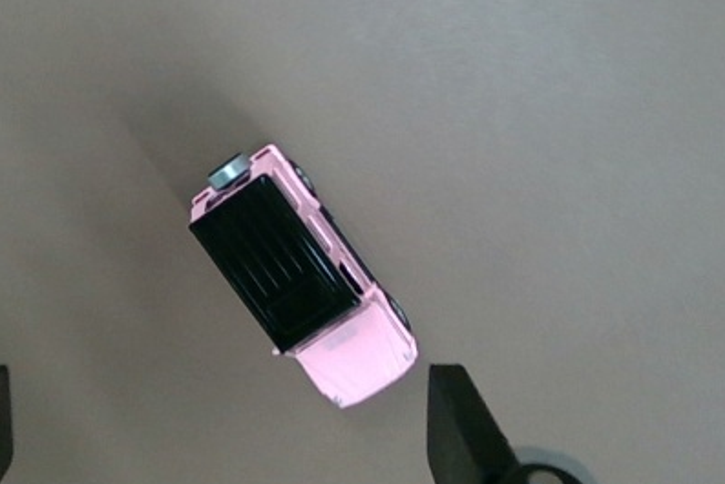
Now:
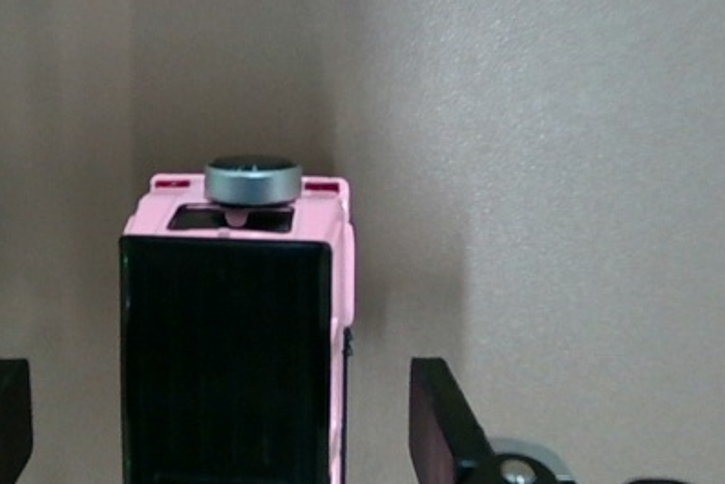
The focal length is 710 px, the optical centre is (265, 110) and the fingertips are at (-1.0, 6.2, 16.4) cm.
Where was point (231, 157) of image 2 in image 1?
[216, 169]
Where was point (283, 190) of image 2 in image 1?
[243, 165]
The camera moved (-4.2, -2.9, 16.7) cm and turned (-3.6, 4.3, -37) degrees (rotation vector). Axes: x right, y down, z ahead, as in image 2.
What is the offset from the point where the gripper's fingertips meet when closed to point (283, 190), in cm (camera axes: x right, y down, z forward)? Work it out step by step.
Same point in image 1: (243, 165)
Lens distortion: small
With the camera's turn undone = (243, 165) rotated by (3.6, -4.3, 37) degrees = (178, 82)
Shift in y = 82 − 190 = -108 px
Pixels from centre = 82 − 110 = -28 px
Depth = (focal length × move down − pixels from centre × move ahead) ÷ shift = (710 × (-2.9) − (-28) × 16.7) ÷ (-108) = (-2059 − (-467.6)) ÷ (-108) = -1591.4 ÷ (-108) = 14.7 cm
Right of the camera = (x − centre x) × depth ÷ focal length = (283 − 265) × 14.7 ÷ 710 = 0.4 cm
Down from the camera = (y − centre y) × depth ÷ focal length = (190 − 110) × 14.7 ÷ 710 = 1.7 cm
Offset = (right, down, depth) − fingertips = (0.4, 1.7, 14.7) − (-1.0, 6.2, 16.4) = (1.4, -4.5, -1.7) cm
Between the fingers? no
